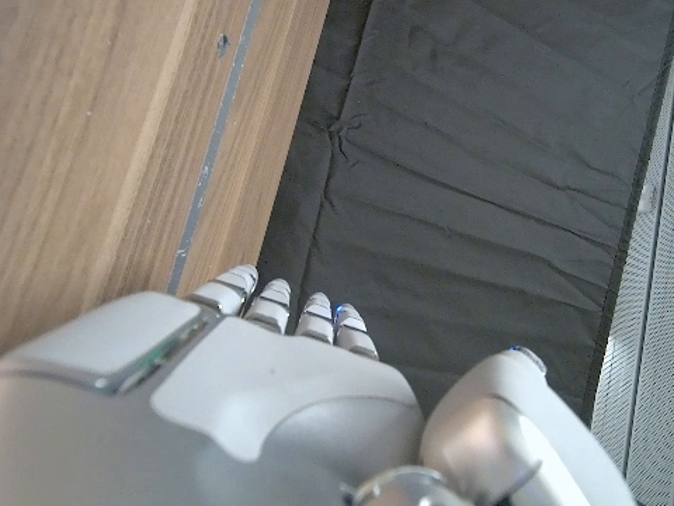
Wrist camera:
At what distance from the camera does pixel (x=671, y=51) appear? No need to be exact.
73 centimetres
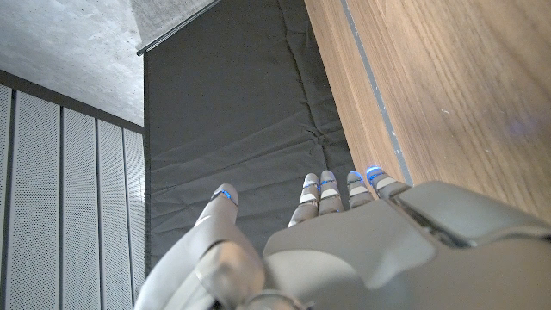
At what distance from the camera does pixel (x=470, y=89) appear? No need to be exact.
13 centimetres
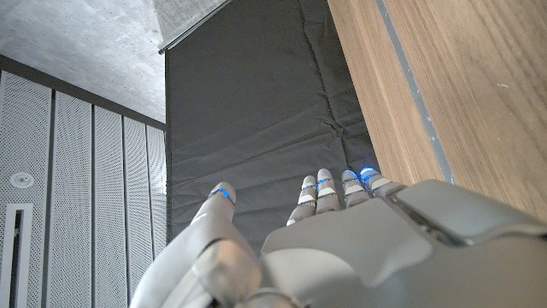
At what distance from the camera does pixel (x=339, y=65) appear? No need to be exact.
63 centimetres
